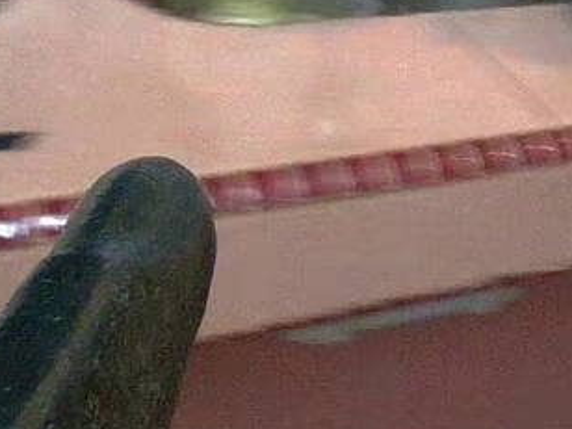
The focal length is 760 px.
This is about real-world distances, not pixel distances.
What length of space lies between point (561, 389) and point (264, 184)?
1.097 feet

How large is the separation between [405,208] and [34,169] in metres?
0.15

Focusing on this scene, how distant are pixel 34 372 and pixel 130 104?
30.2cm

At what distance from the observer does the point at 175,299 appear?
3.53 inches

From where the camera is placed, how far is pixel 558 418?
0.55m

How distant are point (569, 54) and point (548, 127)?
0.09 meters

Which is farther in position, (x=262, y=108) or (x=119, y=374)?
(x=262, y=108)

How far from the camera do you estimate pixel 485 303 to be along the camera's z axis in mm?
443

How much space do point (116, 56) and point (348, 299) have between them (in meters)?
0.18

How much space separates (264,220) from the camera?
0.996ft

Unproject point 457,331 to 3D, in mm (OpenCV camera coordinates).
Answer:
(106, 72, 456)

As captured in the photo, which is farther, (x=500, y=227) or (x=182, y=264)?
(x=500, y=227)

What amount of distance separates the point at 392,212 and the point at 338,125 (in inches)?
1.92

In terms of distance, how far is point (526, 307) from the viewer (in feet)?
1.50

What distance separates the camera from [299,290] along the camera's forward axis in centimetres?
33.1

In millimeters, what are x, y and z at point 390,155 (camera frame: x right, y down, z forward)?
(44, -25, 314)

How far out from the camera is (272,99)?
0.36 m

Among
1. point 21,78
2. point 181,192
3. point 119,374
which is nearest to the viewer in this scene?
point 119,374

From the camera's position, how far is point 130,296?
0.08 meters

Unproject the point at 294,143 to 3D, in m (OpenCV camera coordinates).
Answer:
(0.004, -0.030, 0.322)

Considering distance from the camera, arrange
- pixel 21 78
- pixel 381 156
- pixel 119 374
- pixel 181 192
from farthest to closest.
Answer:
pixel 21 78 → pixel 381 156 → pixel 181 192 → pixel 119 374

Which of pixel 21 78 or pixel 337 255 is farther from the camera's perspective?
pixel 21 78

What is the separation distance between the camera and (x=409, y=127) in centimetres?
33.2
